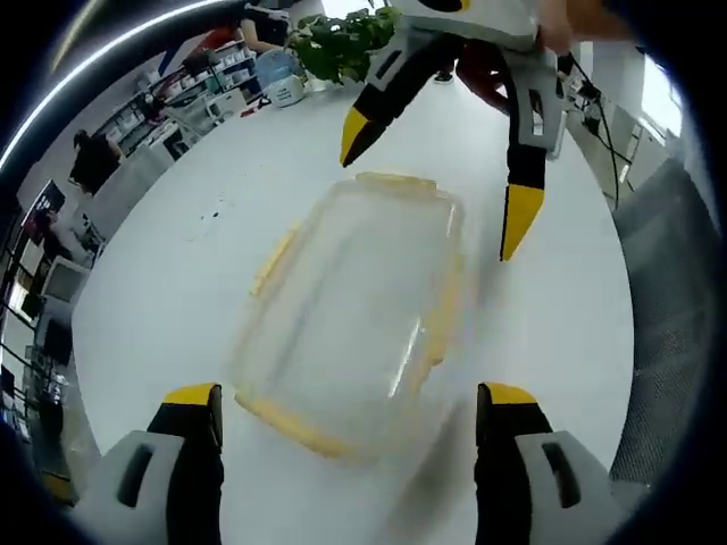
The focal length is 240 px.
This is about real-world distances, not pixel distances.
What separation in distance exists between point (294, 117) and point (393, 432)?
2.152ft

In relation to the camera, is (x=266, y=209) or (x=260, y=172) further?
(x=260, y=172)

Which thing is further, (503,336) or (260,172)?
(260,172)

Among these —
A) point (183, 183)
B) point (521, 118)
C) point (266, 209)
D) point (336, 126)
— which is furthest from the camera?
point (183, 183)

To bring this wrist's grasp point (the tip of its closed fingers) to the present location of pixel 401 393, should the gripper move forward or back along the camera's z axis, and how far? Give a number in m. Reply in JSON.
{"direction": "forward", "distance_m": 0.034}

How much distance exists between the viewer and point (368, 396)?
162 millimetres

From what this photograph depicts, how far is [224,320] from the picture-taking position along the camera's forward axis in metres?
0.219

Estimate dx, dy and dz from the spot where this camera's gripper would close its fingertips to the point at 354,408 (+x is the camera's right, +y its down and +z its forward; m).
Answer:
(-0.001, 0.048, 0.034)

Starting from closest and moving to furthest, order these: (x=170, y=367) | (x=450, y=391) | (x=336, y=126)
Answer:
1. (x=450, y=391)
2. (x=170, y=367)
3. (x=336, y=126)

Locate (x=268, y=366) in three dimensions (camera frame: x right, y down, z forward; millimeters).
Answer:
(-78, 79, 187)

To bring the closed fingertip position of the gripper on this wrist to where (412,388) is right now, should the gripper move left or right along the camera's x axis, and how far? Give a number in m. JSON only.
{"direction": "right", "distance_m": 0.042}

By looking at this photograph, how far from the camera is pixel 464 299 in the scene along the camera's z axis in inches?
7.39

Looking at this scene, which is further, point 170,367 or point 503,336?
point 170,367

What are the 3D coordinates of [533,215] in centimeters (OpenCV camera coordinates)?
(9.6, -3.3, 10.4)

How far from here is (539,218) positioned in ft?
0.705

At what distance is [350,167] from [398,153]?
0.240 feet

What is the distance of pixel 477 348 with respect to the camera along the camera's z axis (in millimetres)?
165

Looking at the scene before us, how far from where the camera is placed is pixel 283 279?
23.2cm

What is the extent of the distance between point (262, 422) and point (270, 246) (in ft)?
0.607

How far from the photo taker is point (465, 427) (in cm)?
13.5

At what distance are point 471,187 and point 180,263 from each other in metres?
0.415

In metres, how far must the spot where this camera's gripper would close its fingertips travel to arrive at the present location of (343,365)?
0.058

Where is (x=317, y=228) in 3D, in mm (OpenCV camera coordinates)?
(-46, -51, 260)

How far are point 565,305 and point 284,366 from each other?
0.259 metres

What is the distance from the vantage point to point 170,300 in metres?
0.253

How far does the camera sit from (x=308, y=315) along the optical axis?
206 mm

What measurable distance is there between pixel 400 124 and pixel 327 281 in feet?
1.100
